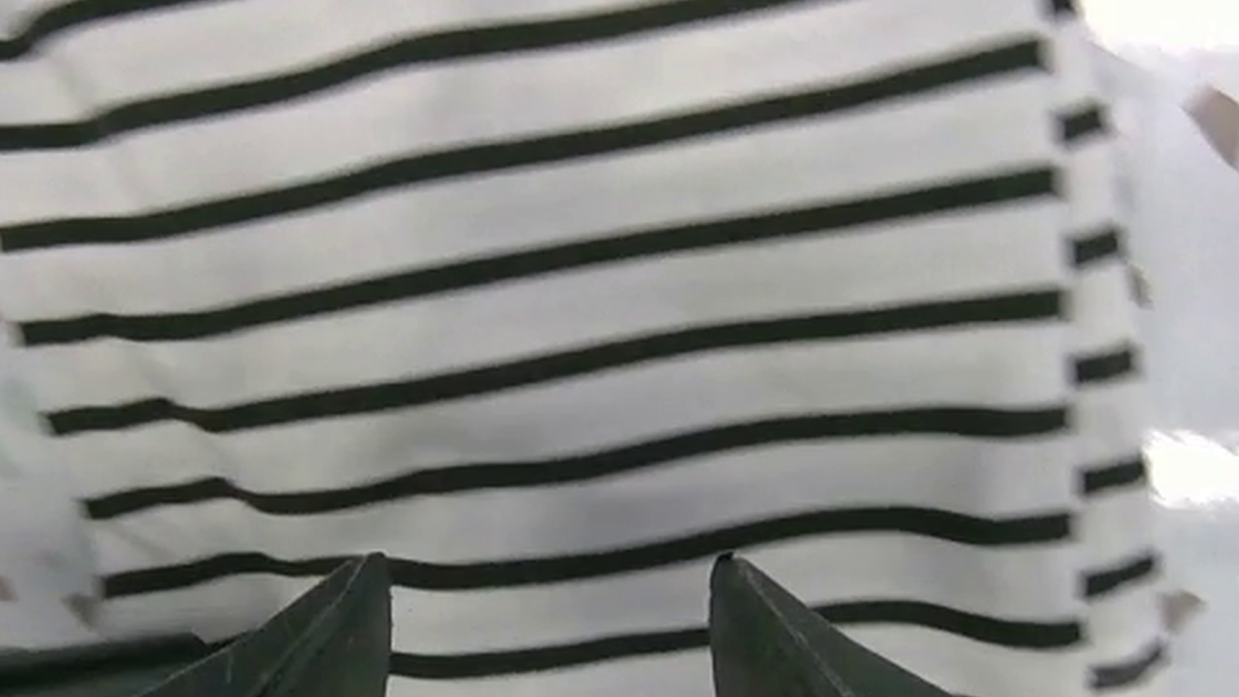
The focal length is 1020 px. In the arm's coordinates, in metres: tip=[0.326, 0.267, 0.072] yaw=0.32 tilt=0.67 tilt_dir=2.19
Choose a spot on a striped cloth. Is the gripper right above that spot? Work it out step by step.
Striped cloth: at (550, 213)
Where the gripper would land: (618, 481)
Error right in the image ≈ -0.013 m
Error up in the image ≈ 0.053 m
Image right, in the arm's axes = (cos(yaw), sin(yaw)) = (cos(0.32), sin(0.32)) = (0.949, 0.315)
Image up, in the arm's axes = (-sin(yaw), cos(yaw)) = (-0.315, 0.949)
Move = error right · image right + error up · image up = -0.013 · (0.949, 0.315) + 0.053 · (-0.315, 0.949) = (-0.029, 0.046) m
Target = tip + move = (0.326, 0.267) + (-0.029, 0.046) = (0.297, 0.313) m
Distance to move = √((-0.029)² + 0.046²) = 0.054 m
Lined up (within 0.02 m)? 0.054 ≥ 0.02, so no
